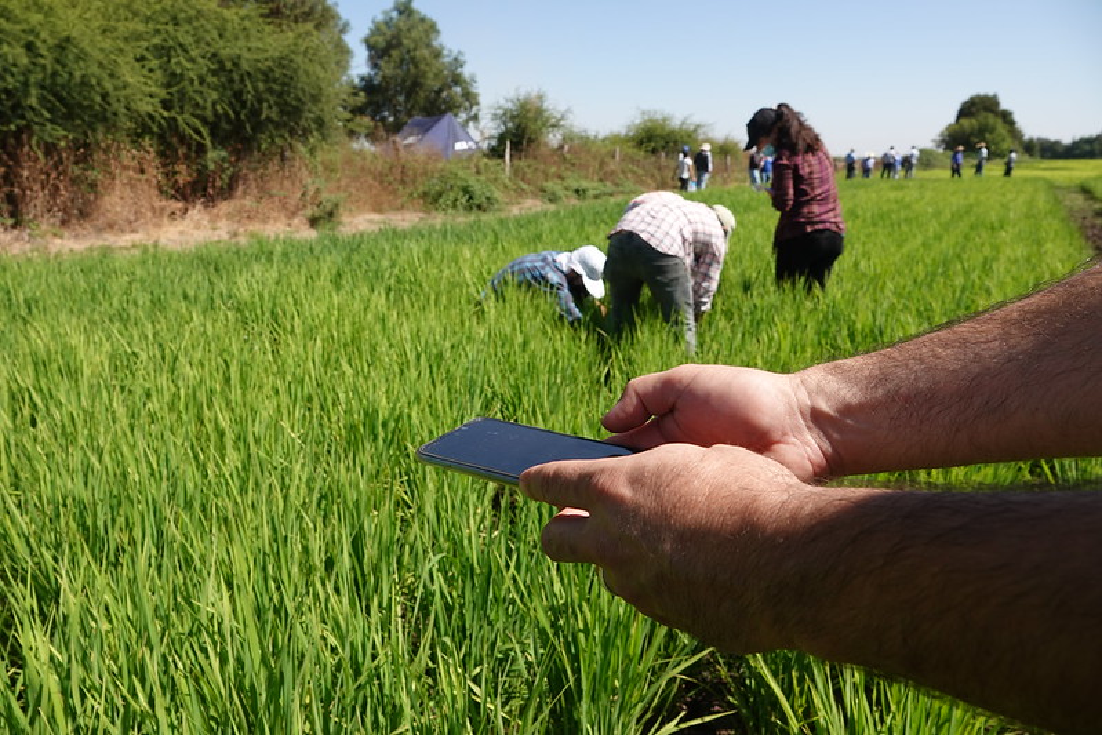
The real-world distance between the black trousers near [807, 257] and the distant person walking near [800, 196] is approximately 32 cm.
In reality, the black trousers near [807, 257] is 40 cm wide.
